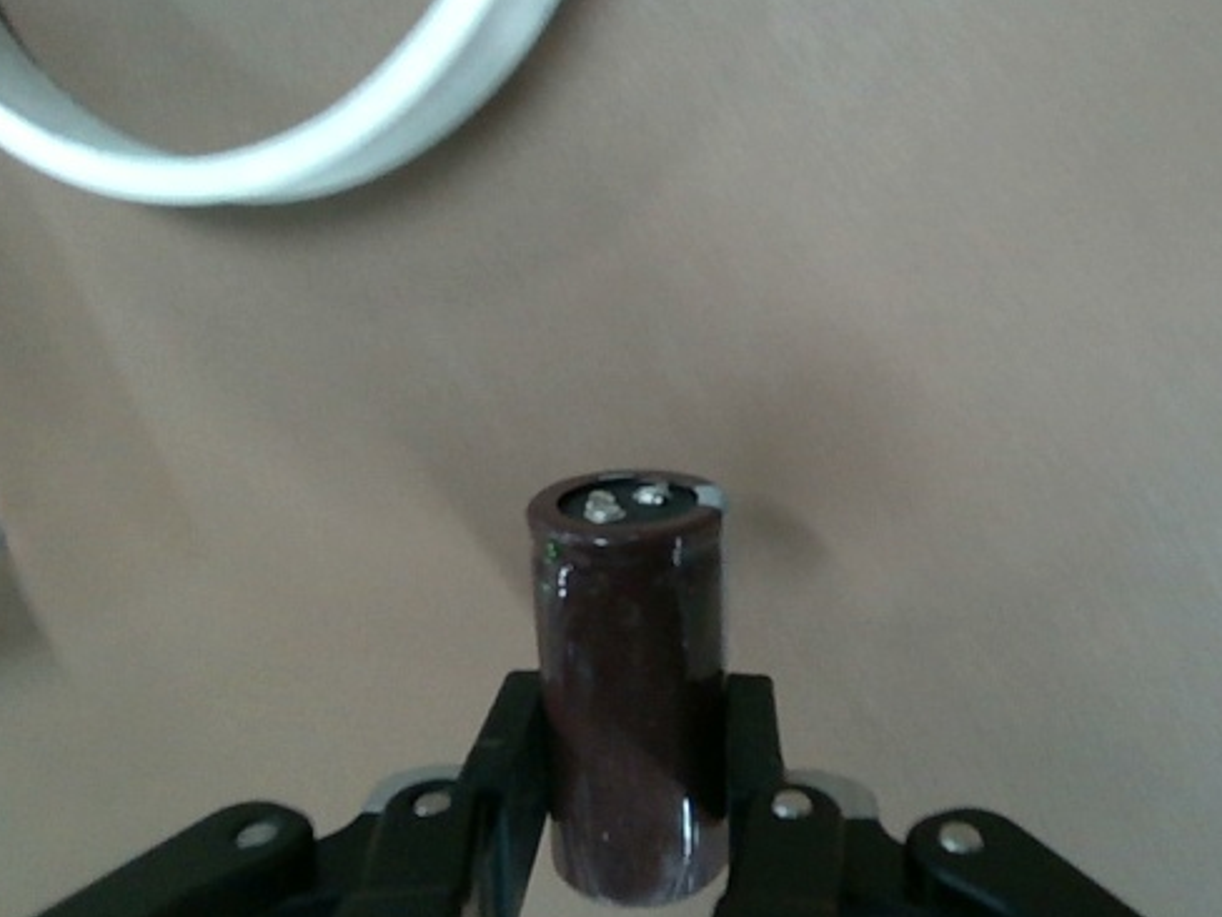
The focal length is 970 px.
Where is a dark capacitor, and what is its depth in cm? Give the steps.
Location: (627, 702)
Opposite edges: (627, 472), (627, 903)
Apparent size = 903 − 472 = 431 px
Real size ≈ 6.5 cm
Depth = focal length × real size ÷ apparent size = 970 × 6.5 ÷ 431 = 14.6 cm
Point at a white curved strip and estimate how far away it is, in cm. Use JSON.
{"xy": [351, 139], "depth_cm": 16.8}
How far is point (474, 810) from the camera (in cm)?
11.7
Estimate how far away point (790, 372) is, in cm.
18.1
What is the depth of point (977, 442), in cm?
17.5
